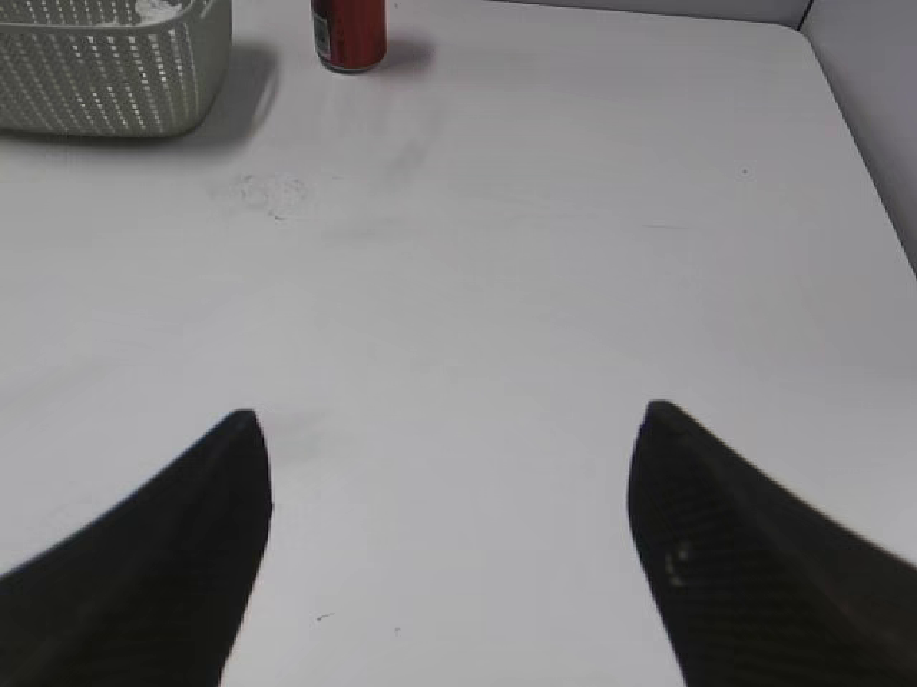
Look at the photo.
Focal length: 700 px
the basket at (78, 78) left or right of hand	left
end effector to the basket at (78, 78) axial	355 millimeters
